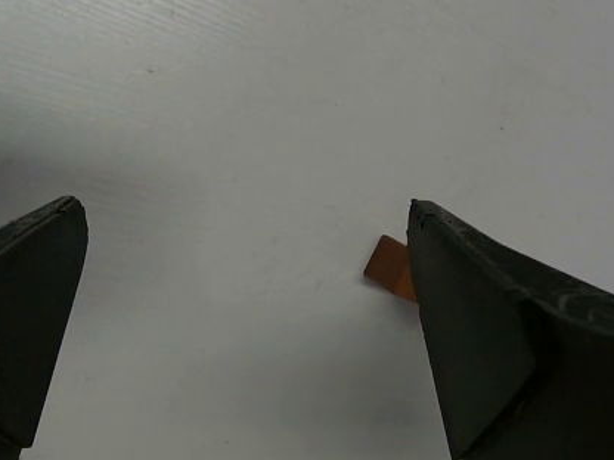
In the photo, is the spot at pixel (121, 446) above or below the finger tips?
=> below
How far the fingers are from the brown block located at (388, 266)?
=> 0.239 m
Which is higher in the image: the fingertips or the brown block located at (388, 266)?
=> the fingertips
